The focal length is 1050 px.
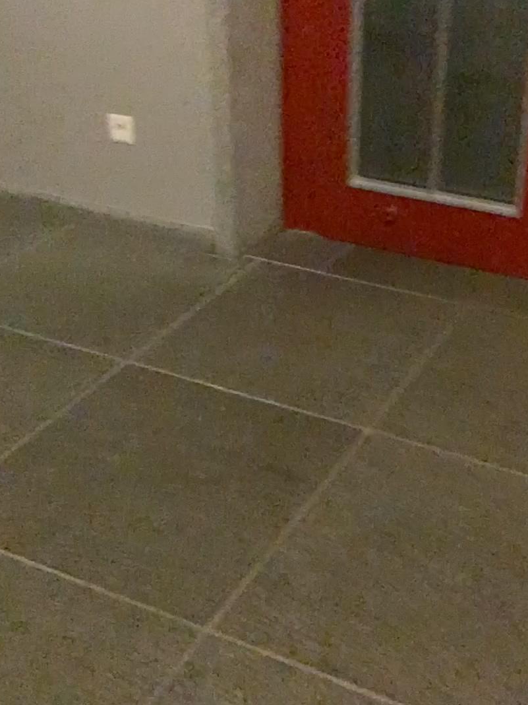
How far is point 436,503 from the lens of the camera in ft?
7.11

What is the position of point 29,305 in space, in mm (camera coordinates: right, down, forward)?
(-649, -130, 2960)

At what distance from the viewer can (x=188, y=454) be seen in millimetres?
2332

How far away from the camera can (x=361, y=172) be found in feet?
10.4

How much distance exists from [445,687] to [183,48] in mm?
1945

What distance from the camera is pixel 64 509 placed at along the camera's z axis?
2.18 meters

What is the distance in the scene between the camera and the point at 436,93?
2.94m

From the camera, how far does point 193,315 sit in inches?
114

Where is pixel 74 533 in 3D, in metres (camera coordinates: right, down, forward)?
(-0.37, 0.36, 2.11)

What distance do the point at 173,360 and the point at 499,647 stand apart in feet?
3.87

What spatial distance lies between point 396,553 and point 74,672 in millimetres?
637

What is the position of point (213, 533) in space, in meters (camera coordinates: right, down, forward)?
(-0.10, 0.36, 2.10)

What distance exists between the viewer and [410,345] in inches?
107

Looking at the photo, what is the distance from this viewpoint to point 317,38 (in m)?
3.04

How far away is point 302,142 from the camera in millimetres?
3206
